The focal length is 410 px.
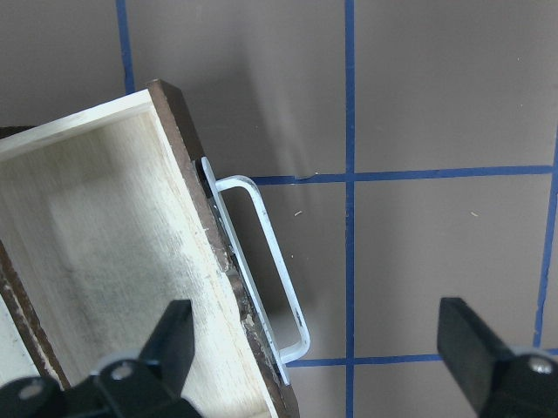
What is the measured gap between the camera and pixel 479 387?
4.42 inches

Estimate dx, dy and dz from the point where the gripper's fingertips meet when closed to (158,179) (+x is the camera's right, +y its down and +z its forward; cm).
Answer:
(-11.8, -6.2, 18.1)

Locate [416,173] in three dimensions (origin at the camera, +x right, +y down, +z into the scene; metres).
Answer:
(0.149, -0.039, 0.466)

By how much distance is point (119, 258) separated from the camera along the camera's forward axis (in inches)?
13.93

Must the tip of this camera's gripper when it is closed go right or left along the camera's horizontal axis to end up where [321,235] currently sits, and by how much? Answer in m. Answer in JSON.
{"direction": "right", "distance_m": 0.030}

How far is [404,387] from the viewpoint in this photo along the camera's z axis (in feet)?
1.737

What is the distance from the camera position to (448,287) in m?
0.498

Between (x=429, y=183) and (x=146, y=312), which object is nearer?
(x=146, y=312)

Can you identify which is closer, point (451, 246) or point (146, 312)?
point (146, 312)

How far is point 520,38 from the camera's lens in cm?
43.3

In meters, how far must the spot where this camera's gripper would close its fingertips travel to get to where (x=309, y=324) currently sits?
0.365

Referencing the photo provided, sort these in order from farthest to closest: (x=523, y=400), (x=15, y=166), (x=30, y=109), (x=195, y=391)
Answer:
(x=30, y=109) > (x=195, y=391) > (x=15, y=166) > (x=523, y=400)

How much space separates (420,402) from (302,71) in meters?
0.445

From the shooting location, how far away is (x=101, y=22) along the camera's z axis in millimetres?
425

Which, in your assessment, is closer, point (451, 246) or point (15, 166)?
point (15, 166)

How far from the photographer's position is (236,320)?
308 millimetres

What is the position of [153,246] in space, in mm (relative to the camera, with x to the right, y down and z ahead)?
(-115, 34, 353)

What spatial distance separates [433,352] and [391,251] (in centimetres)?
14.9

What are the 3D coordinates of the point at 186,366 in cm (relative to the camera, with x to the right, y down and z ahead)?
(-3.2, 5.2, 13.2)

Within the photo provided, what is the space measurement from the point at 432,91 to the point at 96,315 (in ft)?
1.336

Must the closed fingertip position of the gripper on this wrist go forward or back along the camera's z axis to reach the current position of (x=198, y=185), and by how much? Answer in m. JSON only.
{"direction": "forward", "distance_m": 0.121}

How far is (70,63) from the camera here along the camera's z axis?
1.423 ft

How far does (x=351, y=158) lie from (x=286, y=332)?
0.230 meters

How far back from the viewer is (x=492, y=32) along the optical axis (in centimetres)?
43.1

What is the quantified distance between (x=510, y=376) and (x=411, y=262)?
407mm

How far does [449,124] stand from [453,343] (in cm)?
37.3

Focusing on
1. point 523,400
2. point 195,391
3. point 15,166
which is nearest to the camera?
point 523,400
